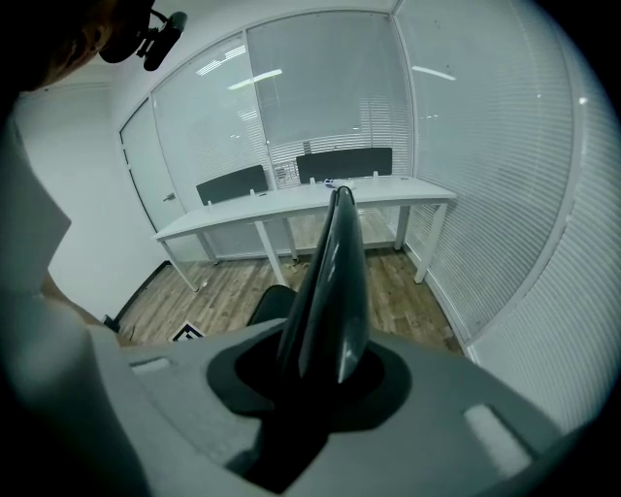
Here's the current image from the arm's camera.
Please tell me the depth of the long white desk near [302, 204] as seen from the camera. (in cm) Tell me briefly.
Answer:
Maybe 76 centimetres.
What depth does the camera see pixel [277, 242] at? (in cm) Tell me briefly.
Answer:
Roughly 162 centimetres.
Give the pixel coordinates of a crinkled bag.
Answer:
I'd need a view that shows the crinkled bag, and this one doesn't.
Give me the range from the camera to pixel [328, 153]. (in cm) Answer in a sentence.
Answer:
I'd estimate 105 centimetres.
